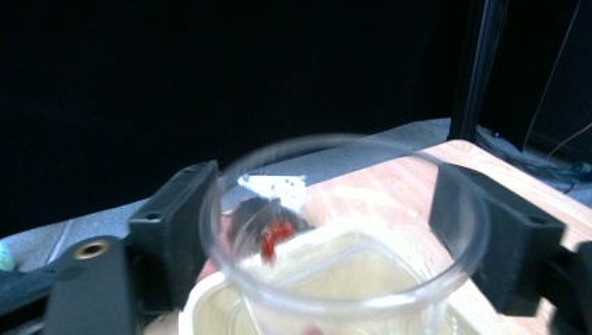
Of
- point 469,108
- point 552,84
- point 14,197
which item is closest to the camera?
point 14,197

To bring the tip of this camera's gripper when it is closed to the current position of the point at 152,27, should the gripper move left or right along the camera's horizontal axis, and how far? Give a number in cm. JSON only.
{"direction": "left", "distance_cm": 42.2}

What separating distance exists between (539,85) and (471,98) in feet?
0.842

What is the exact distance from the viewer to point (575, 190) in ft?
4.226

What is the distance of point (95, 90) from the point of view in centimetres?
90.1

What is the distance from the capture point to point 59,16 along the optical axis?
2.589 ft

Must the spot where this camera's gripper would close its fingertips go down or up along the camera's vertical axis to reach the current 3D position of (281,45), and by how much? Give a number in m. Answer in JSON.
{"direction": "up", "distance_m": 0.424}

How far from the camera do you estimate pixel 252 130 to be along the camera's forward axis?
1.161 m

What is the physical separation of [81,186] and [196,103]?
1.588 feet

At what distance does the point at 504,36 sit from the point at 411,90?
15.72 inches

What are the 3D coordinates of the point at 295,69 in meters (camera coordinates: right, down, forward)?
(-0.001, -0.355, 1.099)

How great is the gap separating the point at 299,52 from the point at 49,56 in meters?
0.737

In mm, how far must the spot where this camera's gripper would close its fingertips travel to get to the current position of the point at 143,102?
1012

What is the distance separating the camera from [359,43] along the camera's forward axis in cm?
114.1

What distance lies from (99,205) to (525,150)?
1804 millimetres

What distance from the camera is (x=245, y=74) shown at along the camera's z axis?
1.043m

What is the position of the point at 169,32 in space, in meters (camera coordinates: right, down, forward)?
(-0.374, -0.399, 0.896)

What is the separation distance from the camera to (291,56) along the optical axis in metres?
1.069

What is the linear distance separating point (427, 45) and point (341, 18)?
17.00 inches

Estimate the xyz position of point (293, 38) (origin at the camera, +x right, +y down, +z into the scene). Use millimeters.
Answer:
(-5, -443, 1041)

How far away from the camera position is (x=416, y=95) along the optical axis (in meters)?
1.370

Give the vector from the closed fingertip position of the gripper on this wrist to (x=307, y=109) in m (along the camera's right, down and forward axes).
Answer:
(0.040, -0.234, 1.089)

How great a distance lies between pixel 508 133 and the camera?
1318 millimetres

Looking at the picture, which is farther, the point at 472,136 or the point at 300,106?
the point at 472,136

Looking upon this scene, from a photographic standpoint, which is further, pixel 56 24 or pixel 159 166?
pixel 159 166

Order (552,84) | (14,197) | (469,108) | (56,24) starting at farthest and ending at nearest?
(469,108) → (552,84) → (14,197) → (56,24)

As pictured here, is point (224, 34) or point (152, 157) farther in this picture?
point (152, 157)
